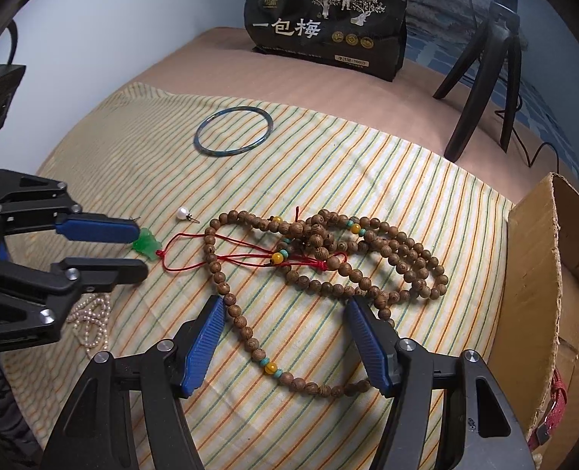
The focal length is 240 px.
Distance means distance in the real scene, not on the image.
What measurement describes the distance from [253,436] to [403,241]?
0.137 metres

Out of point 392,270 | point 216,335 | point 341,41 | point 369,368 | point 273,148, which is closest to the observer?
point 369,368

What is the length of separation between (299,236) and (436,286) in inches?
3.33

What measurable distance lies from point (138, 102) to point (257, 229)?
0.936ft

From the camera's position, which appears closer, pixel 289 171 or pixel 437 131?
pixel 289 171

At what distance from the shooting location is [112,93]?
298 millimetres

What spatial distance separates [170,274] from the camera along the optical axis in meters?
0.129

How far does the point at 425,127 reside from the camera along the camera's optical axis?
0.616 feet

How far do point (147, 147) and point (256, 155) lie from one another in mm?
118

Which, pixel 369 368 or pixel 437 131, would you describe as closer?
pixel 369 368

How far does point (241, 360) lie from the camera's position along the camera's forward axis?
10.4 cm

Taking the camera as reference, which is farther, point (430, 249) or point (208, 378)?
point (430, 249)

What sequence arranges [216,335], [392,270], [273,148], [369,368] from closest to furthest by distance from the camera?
[369,368], [216,335], [392,270], [273,148]

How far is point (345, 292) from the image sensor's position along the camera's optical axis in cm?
11.6

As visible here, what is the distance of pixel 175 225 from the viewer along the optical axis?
0.145m

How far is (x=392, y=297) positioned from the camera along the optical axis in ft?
0.373

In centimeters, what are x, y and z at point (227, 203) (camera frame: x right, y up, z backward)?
(-4.1, 2.1, -15.0)

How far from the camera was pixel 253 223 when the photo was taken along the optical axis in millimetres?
136

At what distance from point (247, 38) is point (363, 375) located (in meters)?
0.531

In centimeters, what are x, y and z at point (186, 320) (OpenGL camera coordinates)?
(-5.7, -4.7, -11.5)

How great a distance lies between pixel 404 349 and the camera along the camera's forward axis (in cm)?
6.9

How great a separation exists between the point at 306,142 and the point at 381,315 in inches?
5.28

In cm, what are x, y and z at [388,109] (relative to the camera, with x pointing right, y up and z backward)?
(10.2, 12.9, -20.0)
